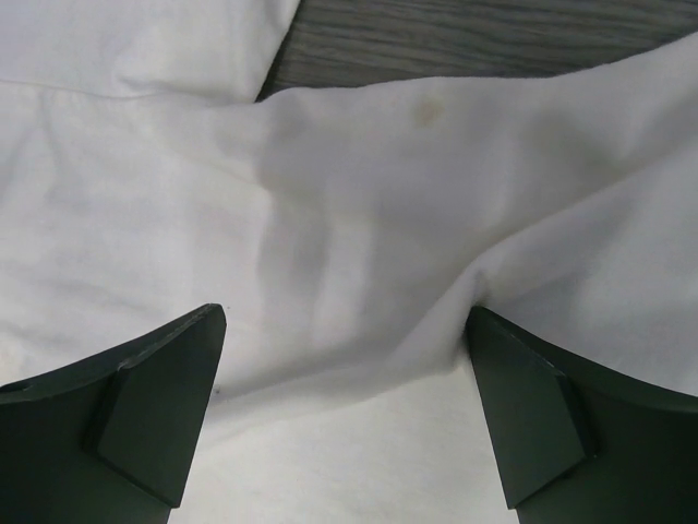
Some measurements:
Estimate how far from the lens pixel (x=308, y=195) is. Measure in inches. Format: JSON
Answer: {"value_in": 6.3}
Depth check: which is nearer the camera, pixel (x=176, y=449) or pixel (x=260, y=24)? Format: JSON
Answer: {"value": "pixel (x=176, y=449)"}
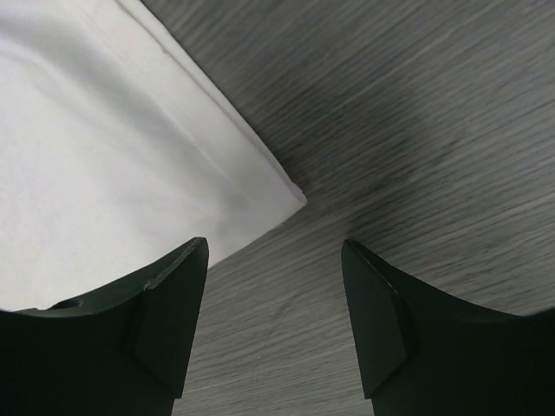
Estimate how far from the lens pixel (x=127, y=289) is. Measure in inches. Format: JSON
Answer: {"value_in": 3.5}
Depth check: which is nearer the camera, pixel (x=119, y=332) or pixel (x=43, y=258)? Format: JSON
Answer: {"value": "pixel (x=119, y=332)"}
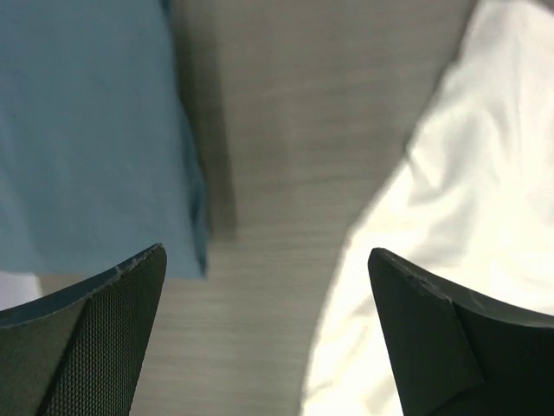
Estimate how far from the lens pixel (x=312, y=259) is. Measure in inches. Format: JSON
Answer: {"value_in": 11.5}
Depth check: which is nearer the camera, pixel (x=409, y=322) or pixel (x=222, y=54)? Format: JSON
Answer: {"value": "pixel (x=409, y=322)"}
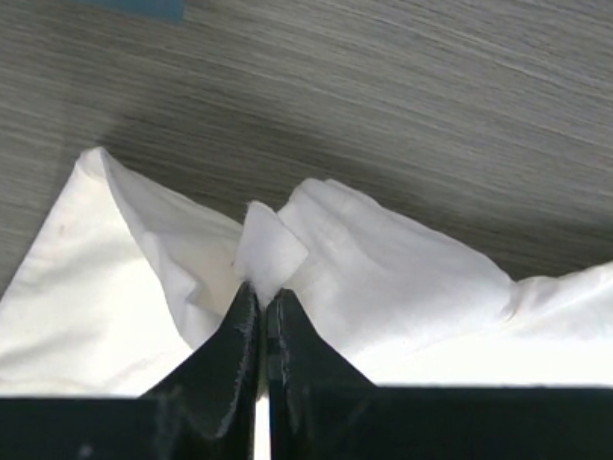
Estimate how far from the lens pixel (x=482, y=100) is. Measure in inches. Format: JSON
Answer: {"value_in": 12.1}
